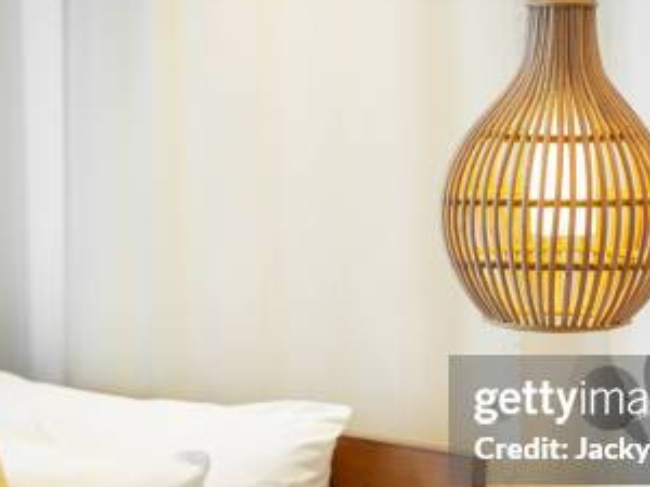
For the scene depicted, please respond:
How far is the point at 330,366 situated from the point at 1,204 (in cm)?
91

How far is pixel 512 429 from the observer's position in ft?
7.54

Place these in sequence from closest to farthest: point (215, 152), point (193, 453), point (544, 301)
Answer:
point (544, 301)
point (193, 453)
point (215, 152)

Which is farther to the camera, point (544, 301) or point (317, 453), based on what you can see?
point (317, 453)

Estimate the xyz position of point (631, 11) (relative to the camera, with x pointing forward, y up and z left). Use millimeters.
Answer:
(2217, 359, -475)

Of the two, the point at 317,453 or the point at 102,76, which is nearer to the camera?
the point at 317,453

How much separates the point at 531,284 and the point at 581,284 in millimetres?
60

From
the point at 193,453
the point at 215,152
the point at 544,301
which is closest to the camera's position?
the point at 544,301

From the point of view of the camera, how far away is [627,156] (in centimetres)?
173

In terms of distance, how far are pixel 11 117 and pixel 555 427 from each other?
1.35m

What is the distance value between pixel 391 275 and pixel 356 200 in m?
0.15

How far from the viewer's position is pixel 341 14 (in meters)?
2.44

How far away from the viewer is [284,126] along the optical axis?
2.51 meters

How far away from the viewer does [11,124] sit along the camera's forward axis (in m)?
2.98

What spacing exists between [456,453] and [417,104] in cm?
58

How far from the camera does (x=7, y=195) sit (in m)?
2.99

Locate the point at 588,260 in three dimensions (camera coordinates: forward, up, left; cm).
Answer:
(171, -2, -32)

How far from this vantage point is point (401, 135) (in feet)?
7.82

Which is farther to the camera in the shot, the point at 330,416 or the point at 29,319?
the point at 29,319

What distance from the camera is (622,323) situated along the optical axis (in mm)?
1784

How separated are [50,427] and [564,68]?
1.24 metres

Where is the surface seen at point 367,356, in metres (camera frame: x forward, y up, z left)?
(2.45, -0.19, -0.07)

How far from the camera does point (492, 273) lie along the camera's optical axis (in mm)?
1768
